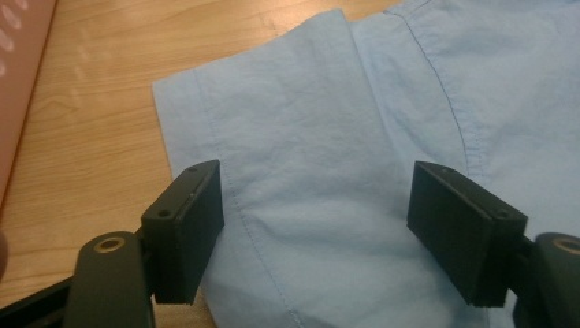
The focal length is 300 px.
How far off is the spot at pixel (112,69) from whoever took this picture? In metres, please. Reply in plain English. Close to 0.145 metres.
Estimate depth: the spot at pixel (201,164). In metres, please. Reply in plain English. I'd say 0.092 metres.
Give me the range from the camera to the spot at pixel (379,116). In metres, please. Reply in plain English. It's roughly 0.108 metres from the lens.
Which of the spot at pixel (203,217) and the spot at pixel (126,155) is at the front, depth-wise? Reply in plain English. The spot at pixel (203,217).
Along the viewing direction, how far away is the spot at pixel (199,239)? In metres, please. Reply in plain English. About 0.075 metres from the camera.
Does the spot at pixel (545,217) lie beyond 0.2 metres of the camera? No
